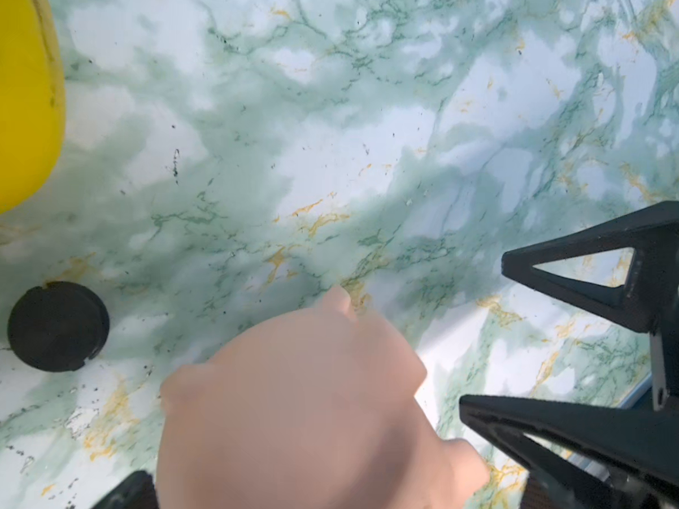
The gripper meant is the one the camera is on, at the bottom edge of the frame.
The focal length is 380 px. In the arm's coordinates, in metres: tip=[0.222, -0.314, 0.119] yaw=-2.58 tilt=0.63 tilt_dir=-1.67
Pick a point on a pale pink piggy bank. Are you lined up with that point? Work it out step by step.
Pale pink piggy bank: pixel (262, 413)
Going straight down, the gripper lands at: (320, 478)
Gap right in the picture ≈ -0.013 m
Gap up in the picture ≈ 0.014 m
Picture right, in the arm's axes = (cos(yaw), sin(yaw)) = (cos(-2.58), sin(-2.58)) = (-0.846, -0.533)
Picture up, in the arm's axes = (-sin(yaw), cos(yaw)) = (0.533, -0.846)
Move = gap right × picture right + gap up × picture up = -0.013 × (-0.846, -0.533) + 0.014 × (0.533, -0.846) = (0.018, -0.005) m
Goal = tip + move = (0.222, -0.314) + (0.018, -0.005) = (0.240, -0.319) m
Length of the move = √(0.018² + (-0.005)²) = 0.019 m
Lined up (within 0.02 m)? 0.019 < 0.02, so yes
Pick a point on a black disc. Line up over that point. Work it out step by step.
Black disc: pixel (59, 321)
Going straight down, the gripper lands at: (320, 478)
Gap right in the picture ≈ -0.078 m
Gap up in the picture ≈ 0.035 m
Picture right, in the arm's axes = (cos(yaw), sin(yaw)) = (cos(-2.58), sin(-2.58)) = (-0.846, -0.533)
Picture up, in the arm's axes = (-sin(yaw), cos(yaw)) = (0.533, -0.846)
Move = gap right × picture right + gap up × picture up = -0.078 × (-0.846, -0.533) + 0.035 × (0.533, -0.846) = (0.085, 0.012) m
Goal = tip + move = (0.222, -0.314) + (0.085, 0.012) = (0.307, -0.302) m
Length of the move = √(0.085² + 0.012²) = 0.086 m
Lined up to begin with (within 0.02 m)? 0.086 ≥ 0.02, so no
